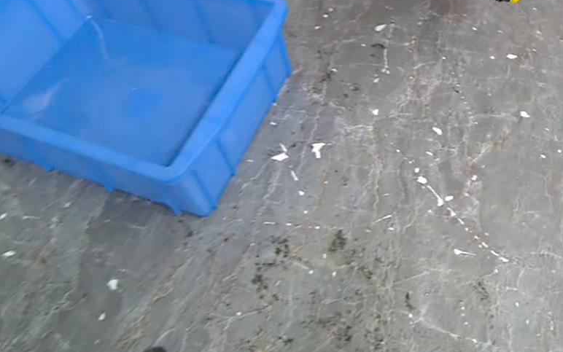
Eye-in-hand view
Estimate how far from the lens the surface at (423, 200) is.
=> 0.30 meters.
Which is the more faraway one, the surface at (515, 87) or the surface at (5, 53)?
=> That would be the surface at (5, 53).
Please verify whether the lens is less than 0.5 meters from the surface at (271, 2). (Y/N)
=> Y
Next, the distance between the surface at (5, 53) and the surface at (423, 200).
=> Just about 0.32 meters.
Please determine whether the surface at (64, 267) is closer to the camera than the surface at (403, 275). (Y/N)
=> N
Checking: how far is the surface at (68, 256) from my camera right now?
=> 0.35 meters or so.
